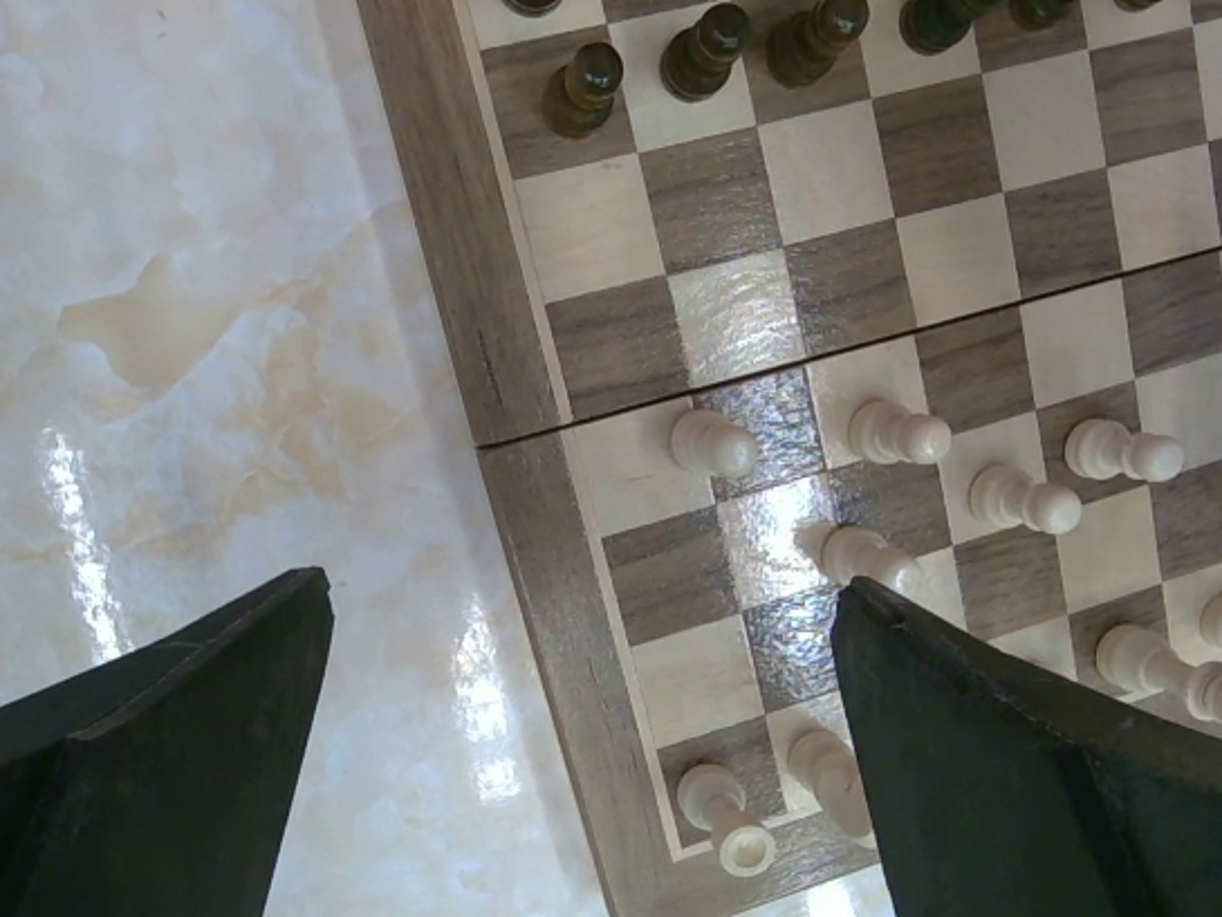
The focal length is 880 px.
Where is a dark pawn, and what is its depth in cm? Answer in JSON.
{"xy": [806, 43], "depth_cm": 19.7}
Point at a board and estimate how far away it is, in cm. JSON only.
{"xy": [889, 218], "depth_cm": 22.0}
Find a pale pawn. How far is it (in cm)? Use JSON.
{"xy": [709, 790], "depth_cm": 22.5}
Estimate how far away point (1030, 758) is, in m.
0.082
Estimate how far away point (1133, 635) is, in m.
0.243
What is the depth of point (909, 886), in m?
0.113
